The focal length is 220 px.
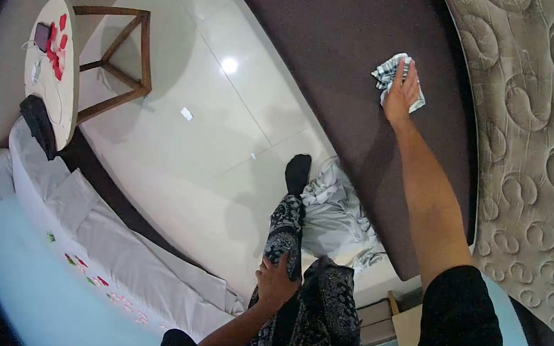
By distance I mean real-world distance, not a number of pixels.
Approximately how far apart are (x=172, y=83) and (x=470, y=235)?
1584mm

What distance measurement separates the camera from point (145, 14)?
614 millimetres

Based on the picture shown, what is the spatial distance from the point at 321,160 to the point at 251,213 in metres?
0.462

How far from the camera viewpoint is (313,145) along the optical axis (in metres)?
0.882

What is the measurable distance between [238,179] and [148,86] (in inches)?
24.12

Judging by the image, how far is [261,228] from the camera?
1.185 meters

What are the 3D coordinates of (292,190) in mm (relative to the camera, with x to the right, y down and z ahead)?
(72, 80, 991)

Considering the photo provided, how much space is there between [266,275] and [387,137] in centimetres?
48.9

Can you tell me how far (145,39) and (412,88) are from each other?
1015 millimetres

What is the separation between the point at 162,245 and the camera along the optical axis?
1251 millimetres

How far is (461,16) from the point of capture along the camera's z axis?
10.04 inches

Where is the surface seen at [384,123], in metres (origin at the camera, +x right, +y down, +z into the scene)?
(0.284, -0.128, 0.513)

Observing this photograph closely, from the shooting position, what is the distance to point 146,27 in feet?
2.132

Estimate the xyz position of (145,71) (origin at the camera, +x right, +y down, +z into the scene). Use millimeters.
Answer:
(-594, -422, 747)

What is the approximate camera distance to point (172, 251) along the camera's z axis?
1310mm

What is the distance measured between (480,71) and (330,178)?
2.217 ft

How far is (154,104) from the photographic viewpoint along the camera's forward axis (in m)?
0.835

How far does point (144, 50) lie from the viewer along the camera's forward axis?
70.1cm
